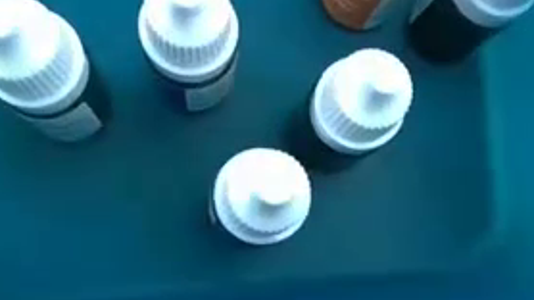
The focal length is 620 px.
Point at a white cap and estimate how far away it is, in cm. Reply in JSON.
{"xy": [264, 193], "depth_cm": 10.4}
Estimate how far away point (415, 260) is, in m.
0.153
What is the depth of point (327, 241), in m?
0.150
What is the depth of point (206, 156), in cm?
14.5
